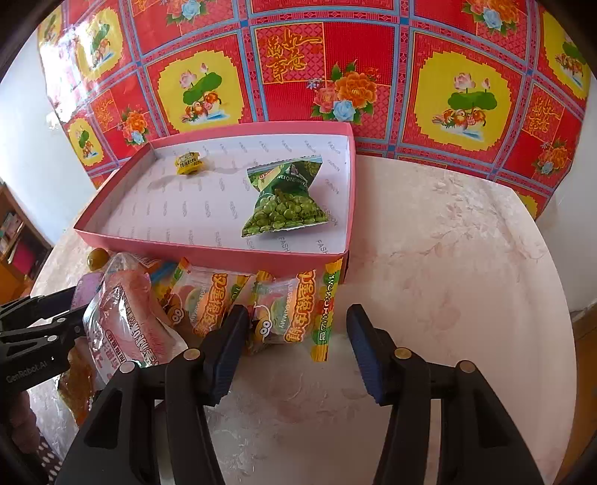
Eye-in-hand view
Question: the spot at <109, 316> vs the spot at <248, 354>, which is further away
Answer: spot at <248, 354>

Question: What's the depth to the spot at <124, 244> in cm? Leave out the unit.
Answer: 14.9

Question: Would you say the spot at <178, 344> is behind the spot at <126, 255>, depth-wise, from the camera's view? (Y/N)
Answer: N

